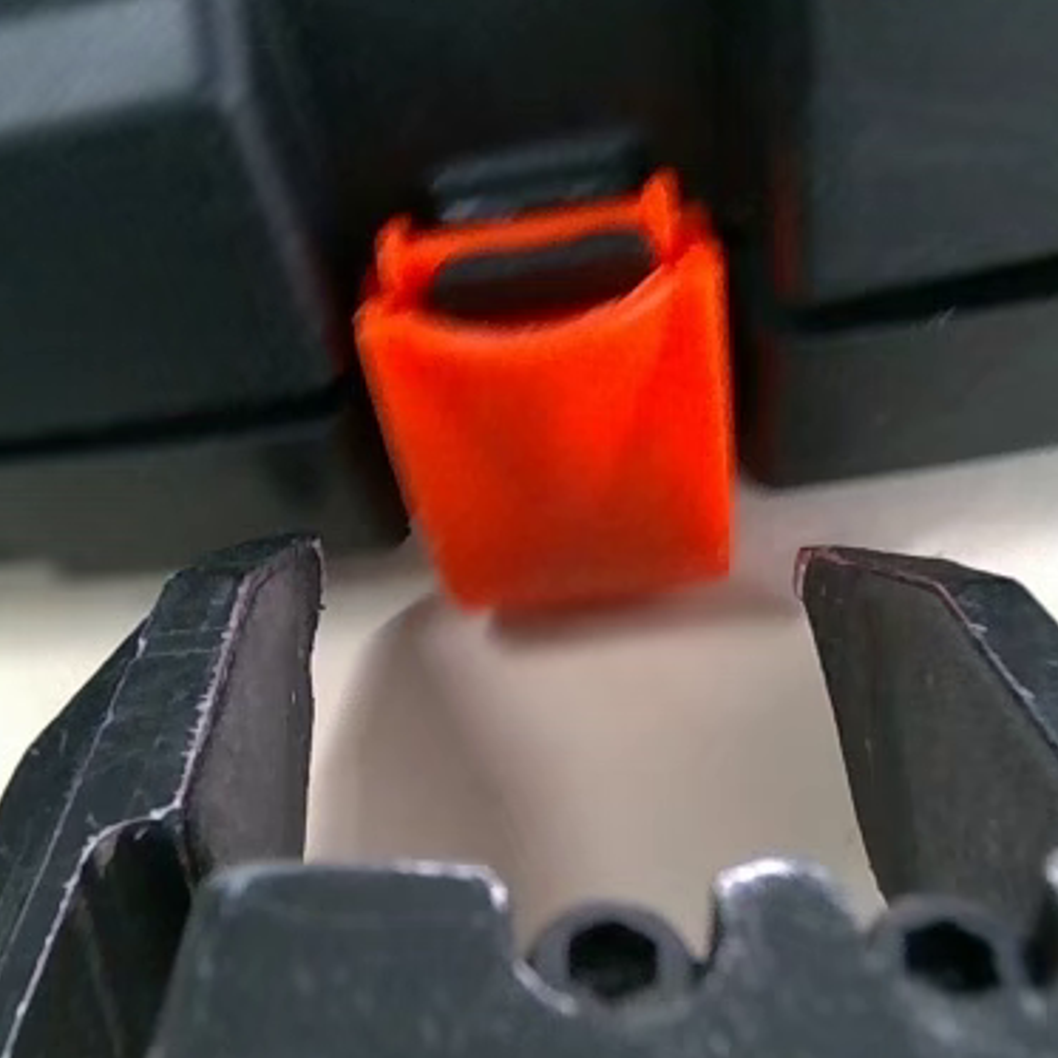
> Is the small orange latch's width under 17 millimeters?
No.
> What's the range from the camera to the small orange latch in millimetres?
84
